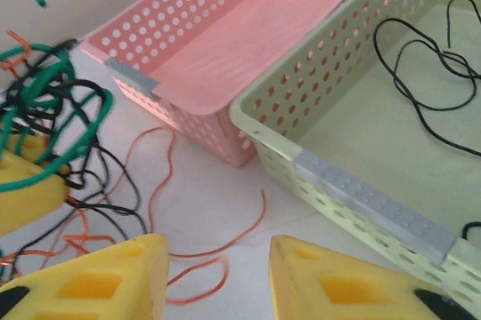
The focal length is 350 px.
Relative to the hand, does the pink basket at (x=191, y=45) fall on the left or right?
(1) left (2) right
1

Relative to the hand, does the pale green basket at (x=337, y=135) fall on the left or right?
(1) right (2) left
1

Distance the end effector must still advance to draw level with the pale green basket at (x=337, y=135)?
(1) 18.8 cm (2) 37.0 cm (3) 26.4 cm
1

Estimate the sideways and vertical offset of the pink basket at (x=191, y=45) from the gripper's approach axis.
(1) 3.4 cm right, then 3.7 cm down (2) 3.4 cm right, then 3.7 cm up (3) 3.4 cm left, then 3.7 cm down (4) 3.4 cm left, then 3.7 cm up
3

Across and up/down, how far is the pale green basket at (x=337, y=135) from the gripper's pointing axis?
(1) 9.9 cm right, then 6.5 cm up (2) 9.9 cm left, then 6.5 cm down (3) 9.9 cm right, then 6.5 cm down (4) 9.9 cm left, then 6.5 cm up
3

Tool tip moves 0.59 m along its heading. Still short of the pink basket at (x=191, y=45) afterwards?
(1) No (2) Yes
1

